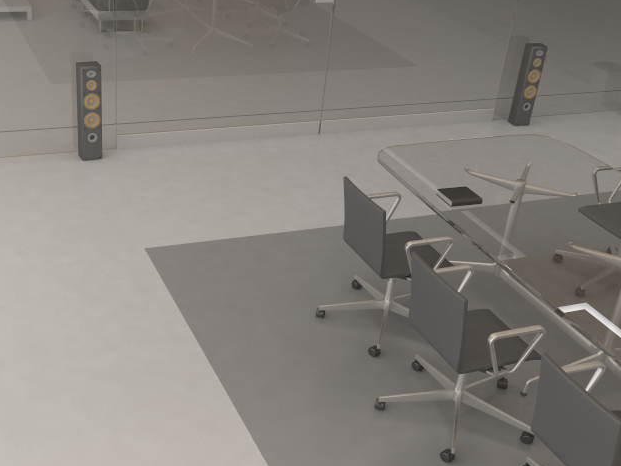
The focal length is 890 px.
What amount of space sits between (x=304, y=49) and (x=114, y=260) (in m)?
2.64

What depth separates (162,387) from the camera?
420cm

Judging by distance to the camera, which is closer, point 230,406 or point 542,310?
point 230,406

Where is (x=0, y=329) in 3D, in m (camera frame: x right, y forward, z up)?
(-1.60, 4.47, -0.50)

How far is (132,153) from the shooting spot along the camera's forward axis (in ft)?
21.9

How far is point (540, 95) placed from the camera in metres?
8.25

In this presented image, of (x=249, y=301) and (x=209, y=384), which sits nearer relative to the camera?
(x=209, y=384)

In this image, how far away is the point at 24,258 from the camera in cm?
513

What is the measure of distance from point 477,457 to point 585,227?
1339 mm

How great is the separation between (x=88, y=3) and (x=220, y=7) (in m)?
0.97

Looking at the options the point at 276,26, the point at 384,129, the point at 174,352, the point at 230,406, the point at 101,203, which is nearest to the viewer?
the point at 230,406

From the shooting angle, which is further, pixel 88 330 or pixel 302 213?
pixel 302 213

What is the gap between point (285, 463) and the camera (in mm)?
3820

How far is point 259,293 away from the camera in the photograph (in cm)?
506

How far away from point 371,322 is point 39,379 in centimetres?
182

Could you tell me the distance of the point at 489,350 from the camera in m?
3.77

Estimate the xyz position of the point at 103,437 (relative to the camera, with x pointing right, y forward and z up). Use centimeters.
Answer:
(-92, 384, -91)

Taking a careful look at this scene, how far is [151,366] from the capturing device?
4336 millimetres

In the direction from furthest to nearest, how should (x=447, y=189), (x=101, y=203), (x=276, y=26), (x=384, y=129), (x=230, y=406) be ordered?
(x=384, y=129)
(x=276, y=26)
(x=101, y=203)
(x=447, y=189)
(x=230, y=406)

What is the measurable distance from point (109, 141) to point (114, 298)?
215cm

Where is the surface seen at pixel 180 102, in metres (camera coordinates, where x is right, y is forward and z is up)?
(-0.99, 6.76, 0.99)

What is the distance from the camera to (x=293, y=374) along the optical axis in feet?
14.4

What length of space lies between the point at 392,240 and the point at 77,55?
2838 mm
